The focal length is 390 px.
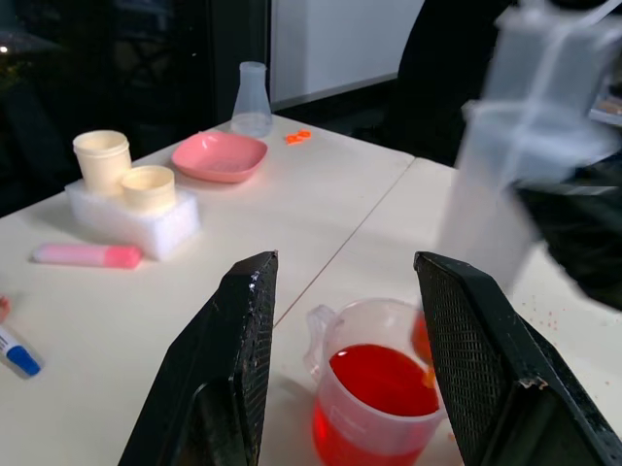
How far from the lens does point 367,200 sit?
600 mm

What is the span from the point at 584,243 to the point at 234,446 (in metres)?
0.14

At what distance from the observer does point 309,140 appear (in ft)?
2.51

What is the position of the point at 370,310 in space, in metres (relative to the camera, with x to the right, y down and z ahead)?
(0.044, 0.054, 0.280)

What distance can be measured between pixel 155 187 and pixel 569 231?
40.9cm

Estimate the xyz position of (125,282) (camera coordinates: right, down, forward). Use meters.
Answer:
(-0.200, 0.051, 0.415)

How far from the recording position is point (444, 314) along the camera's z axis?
0.265 ft

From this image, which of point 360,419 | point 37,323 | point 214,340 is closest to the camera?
point 214,340

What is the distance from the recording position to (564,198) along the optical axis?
13.5 centimetres

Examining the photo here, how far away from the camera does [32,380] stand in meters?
0.31

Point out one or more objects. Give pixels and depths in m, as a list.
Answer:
- pink tube (88, 255): 0.429 m

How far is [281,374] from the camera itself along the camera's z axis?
0.34 m

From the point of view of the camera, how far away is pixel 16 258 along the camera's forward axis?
0.42 meters

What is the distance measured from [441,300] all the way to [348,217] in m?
0.47

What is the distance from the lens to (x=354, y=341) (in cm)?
29.3

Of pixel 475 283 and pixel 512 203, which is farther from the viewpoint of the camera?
pixel 512 203

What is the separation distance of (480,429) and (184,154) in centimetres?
62.0

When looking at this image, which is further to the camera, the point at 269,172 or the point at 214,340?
the point at 269,172
